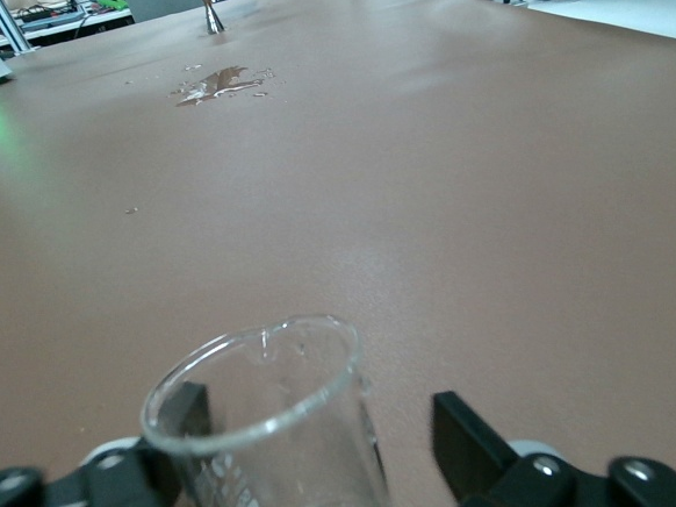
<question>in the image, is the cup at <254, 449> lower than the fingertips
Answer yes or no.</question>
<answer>yes</answer>
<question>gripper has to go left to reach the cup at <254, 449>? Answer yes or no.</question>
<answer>yes</answer>
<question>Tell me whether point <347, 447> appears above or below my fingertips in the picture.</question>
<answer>below</answer>
